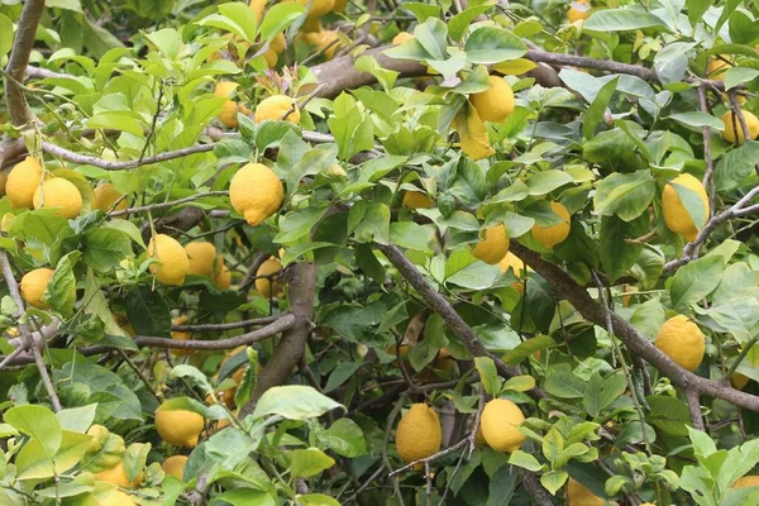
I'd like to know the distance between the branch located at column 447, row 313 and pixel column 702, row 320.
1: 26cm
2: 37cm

2: 37cm

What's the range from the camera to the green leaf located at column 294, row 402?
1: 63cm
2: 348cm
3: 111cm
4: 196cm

4: 196cm

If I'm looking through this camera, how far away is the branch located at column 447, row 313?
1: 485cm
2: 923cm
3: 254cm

3: 254cm

